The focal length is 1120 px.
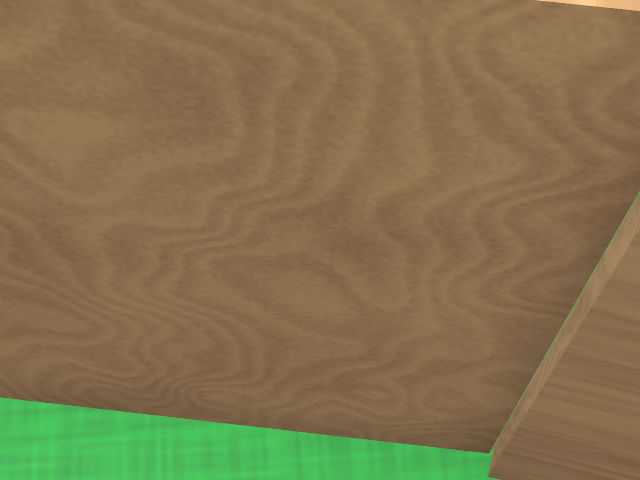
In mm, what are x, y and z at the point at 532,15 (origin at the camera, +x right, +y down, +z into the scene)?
(43, -45, 227)

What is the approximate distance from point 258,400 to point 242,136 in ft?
0.669

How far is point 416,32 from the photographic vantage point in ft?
0.774

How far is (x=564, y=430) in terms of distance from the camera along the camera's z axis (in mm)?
412

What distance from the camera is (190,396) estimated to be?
1.533ft

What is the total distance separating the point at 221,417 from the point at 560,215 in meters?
0.233

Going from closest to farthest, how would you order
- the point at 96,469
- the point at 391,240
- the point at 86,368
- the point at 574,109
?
the point at 574,109 → the point at 391,240 → the point at 86,368 → the point at 96,469

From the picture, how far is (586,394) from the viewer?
37.7 centimetres

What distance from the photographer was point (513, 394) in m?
0.423

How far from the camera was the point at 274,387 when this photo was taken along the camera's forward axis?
17.55 inches

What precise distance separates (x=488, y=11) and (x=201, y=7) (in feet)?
0.196

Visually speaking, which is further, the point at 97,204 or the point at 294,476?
the point at 294,476

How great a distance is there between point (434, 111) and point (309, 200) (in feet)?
0.187

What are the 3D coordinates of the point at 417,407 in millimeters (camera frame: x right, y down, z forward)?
(39, 67, 448)

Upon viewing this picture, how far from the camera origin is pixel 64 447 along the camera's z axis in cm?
48.8

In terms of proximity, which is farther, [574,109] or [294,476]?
[294,476]

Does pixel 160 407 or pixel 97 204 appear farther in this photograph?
pixel 160 407

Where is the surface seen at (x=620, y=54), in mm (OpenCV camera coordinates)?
(63, -39, 235)

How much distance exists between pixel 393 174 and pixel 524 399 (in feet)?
0.541

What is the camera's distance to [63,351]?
435 millimetres

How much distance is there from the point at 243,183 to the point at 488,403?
177 mm

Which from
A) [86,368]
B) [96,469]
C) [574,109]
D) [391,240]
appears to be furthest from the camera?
[96,469]

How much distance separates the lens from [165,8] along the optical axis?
238 mm
